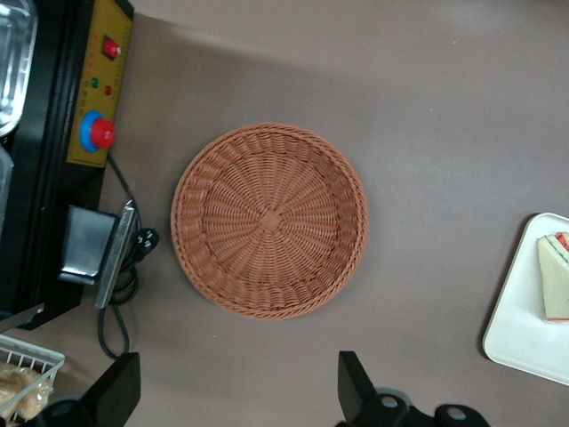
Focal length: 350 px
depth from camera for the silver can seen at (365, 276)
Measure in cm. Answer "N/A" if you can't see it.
N/A
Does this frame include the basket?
Yep
